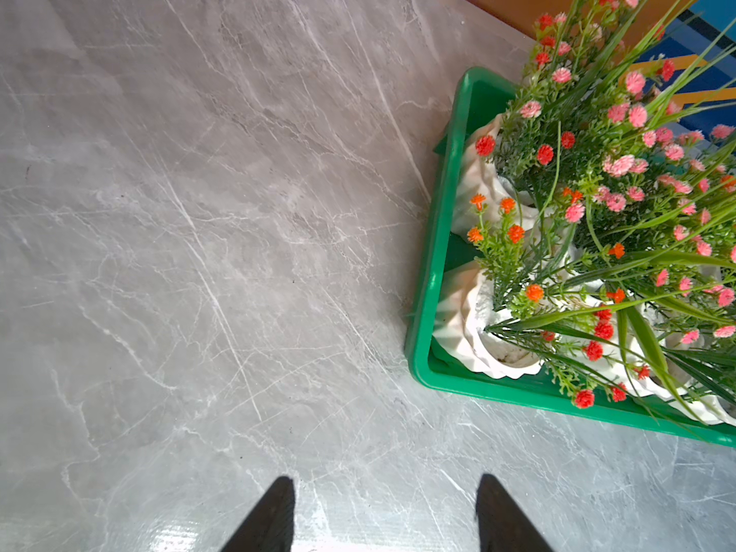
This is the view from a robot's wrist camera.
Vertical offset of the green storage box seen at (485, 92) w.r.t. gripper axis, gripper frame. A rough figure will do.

104 millimetres up.

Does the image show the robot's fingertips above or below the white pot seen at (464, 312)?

Below.

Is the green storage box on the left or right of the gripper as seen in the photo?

Right.

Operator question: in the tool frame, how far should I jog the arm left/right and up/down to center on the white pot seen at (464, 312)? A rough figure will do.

54 millimetres right, 30 millimetres down.

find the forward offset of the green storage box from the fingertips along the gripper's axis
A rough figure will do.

About 271 millimetres.

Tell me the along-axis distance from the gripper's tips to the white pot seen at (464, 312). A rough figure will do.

About 152 millimetres.

